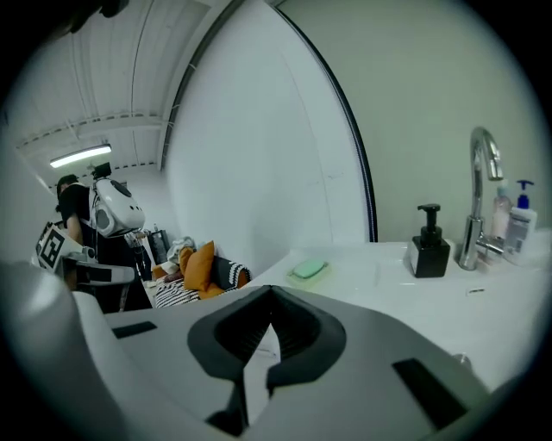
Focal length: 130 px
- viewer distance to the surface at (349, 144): 28 cm
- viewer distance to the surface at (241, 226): 70 cm
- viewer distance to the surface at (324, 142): 32 cm
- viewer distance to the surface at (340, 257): 33 cm
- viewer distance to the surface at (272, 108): 39 cm
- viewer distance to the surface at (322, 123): 30 cm
